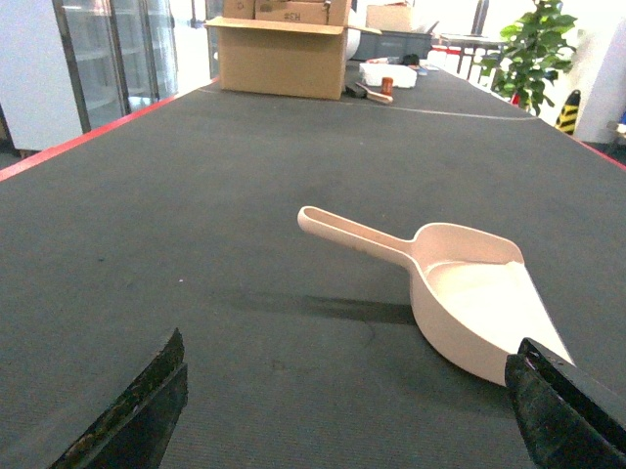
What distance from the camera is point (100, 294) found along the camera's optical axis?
408 millimetres

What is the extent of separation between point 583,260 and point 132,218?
635mm

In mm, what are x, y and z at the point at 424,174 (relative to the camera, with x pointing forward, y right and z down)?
(811, 214, -144)

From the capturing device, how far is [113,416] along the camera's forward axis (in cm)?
7.2

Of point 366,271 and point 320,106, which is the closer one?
point 366,271

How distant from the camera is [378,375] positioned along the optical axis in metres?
0.339

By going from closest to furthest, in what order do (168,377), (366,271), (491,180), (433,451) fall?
(168,377)
(433,451)
(366,271)
(491,180)

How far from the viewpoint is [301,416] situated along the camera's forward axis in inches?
11.81

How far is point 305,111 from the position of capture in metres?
1.233

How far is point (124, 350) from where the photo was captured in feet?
1.131

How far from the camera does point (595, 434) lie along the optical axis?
0.072 meters

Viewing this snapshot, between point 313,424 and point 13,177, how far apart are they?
26.49 inches

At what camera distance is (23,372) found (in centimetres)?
31.8

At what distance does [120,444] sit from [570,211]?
0.797 metres

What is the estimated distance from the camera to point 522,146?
1058mm

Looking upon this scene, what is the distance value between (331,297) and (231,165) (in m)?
0.449

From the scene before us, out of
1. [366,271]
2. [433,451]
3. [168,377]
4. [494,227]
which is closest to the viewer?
[168,377]

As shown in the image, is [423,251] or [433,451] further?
[423,251]

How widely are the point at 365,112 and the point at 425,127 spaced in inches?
8.46

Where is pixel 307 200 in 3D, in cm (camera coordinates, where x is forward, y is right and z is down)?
(65.1, -2.3, -7.1)

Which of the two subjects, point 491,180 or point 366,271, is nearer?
point 366,271

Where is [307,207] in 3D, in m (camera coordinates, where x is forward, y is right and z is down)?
(0.388, -0.013, -0.036)

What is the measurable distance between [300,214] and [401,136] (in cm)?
76.2
